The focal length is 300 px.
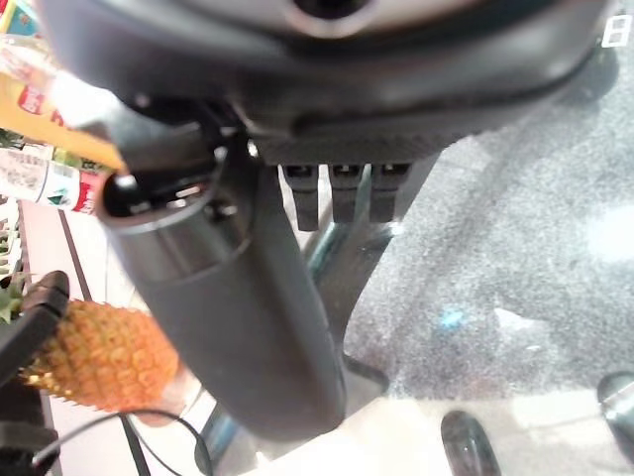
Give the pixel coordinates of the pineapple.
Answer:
(103, 356)

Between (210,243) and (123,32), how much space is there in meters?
0.037

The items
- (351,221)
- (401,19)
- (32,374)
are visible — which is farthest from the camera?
(32,374)

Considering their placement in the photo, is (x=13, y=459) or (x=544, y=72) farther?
(x=13, y=459)

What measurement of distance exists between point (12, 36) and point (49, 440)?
40.3 cm

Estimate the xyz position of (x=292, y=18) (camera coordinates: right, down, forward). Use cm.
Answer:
(-0.3, -3.3, 4.3)

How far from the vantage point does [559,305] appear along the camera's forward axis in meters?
0.175

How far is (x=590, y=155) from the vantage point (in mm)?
176

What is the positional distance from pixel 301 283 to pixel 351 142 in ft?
0.150

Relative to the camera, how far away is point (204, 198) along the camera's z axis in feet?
0.198

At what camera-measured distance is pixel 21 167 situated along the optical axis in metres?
0.346

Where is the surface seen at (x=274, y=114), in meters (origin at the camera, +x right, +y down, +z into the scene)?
(-0.007, -0.023, 0.052)

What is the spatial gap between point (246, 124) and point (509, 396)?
0.206m

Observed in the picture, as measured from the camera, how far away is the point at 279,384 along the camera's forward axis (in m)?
0.102

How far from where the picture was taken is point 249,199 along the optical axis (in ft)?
0.229

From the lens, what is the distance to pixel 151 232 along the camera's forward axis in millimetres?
61

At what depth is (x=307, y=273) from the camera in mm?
97

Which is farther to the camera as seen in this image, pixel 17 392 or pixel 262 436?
pixel 17 392
